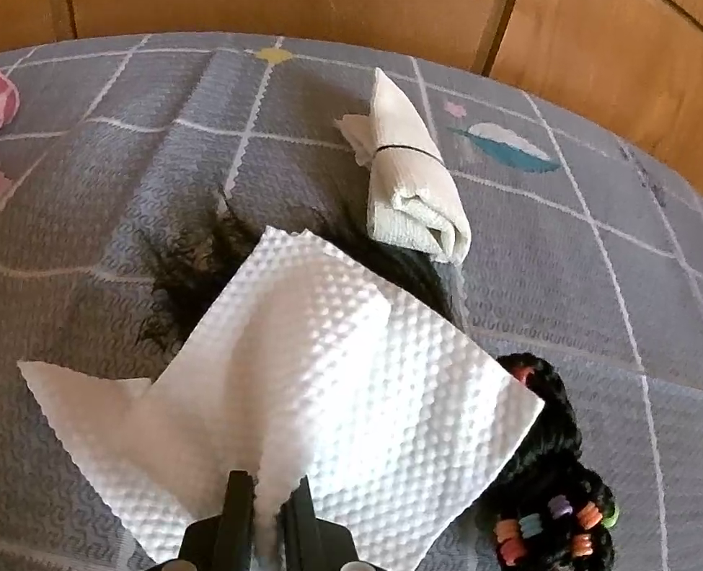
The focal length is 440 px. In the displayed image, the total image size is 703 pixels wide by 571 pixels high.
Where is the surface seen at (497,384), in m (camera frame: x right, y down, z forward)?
(0.039, 0.024, 0.110)

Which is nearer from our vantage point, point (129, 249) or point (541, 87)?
point (129, 249)

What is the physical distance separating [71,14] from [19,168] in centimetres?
23.8

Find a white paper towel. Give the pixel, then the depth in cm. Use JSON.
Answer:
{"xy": [314, 370], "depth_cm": 10.4}

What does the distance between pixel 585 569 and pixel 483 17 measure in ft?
1.311

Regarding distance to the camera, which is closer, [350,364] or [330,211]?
[350,364]

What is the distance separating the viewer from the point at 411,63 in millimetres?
328

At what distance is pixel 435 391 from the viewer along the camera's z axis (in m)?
0.108

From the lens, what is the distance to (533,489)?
11.1 cm

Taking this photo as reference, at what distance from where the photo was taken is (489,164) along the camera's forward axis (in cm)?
25.5

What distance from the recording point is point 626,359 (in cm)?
18.9

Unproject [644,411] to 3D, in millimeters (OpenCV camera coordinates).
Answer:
(143, 50, 173)

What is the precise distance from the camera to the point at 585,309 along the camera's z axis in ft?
0.656

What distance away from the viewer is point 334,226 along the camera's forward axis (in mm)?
190

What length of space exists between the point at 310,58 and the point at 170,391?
10.51 inches

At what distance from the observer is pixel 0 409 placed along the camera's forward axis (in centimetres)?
10.7

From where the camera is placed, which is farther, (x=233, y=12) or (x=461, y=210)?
(x=233, y=12)

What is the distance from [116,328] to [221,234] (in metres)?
0.058
